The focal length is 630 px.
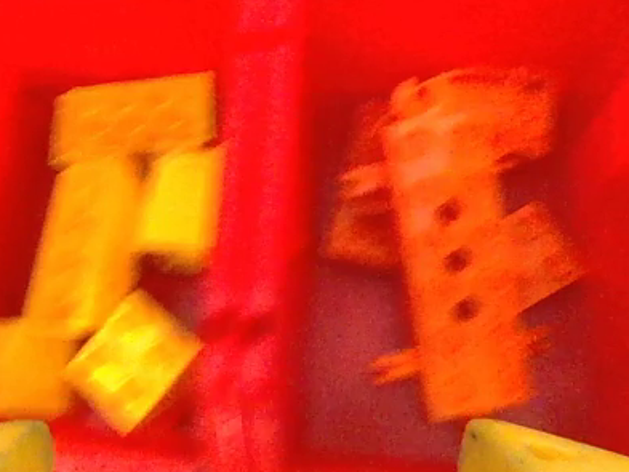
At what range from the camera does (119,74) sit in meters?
0.251

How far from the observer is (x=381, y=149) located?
218 mm

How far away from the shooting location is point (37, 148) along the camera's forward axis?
0.260m

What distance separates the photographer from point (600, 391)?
0.216 metres

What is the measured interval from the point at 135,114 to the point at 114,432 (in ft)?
0.403

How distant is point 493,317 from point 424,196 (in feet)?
0.146

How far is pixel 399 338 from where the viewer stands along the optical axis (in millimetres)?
235

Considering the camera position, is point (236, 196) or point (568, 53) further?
point (568, 53)

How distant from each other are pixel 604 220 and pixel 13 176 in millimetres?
220

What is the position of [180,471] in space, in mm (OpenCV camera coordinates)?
(-40, 70, 185)

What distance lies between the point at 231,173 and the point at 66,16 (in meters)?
0.099

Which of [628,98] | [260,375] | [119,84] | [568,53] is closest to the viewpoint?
[260,375]

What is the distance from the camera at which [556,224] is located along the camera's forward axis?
0.242m

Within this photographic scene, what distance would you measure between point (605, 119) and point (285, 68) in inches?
4.19

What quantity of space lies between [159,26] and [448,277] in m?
0.135

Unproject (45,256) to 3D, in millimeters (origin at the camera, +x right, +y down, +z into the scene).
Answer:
(-100, 8, 225)

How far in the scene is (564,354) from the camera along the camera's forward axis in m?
0.229

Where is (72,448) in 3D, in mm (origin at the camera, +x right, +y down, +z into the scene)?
(-75, 66, 190)

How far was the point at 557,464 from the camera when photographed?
3.12 inches

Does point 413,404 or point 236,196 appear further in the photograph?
point 413,404

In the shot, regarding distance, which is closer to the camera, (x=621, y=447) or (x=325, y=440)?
(x=621, y=447)

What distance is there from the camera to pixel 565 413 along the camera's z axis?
0.730 feet

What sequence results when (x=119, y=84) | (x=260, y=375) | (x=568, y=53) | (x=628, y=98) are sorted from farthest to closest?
(x=119, y=84) → (x=568, y=53) → (x=628, y=98) → (x=260, y=375)
